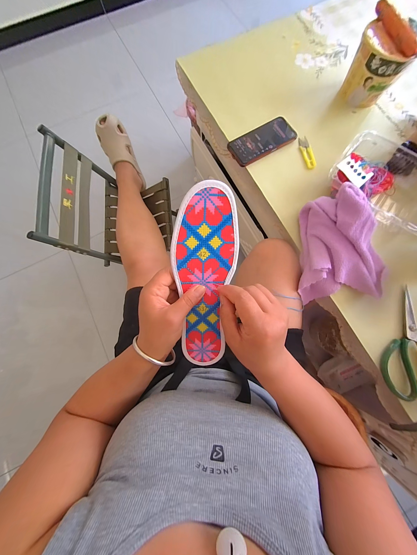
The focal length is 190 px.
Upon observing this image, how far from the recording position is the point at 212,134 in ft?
1.762

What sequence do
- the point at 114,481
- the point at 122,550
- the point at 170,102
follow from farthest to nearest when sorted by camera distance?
the point at 170,102
the point at 114,481
the point at 122,550

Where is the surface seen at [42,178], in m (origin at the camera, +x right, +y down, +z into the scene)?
(-0.441, -0.262, 0.502)

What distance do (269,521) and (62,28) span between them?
281.6cm

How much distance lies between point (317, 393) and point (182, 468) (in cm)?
19.3

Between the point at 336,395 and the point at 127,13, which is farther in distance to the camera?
the point at 127,13

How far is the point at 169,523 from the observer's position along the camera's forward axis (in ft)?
0.549

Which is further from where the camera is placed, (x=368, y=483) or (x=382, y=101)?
(x=382, y=101)

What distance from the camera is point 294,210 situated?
0.438m

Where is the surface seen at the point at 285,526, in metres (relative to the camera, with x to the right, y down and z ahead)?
(0.072, 0.232, 0.175)

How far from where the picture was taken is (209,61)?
532 millimetres

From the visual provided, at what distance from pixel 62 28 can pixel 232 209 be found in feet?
8.384

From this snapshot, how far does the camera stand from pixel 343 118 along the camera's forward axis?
0.496 meters

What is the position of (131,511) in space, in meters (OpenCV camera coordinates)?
(-0.068, 0.208, 0.168)

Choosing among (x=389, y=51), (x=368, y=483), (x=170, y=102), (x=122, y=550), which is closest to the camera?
(x=122, y=550)

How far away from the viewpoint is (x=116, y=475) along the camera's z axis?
7.84 inches

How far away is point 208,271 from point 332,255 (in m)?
0.279

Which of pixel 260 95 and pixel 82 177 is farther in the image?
pixel 82 177

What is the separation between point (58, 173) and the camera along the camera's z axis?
0.536m

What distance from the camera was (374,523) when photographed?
191mm

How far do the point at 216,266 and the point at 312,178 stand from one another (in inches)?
15.43

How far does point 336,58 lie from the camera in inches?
21.21
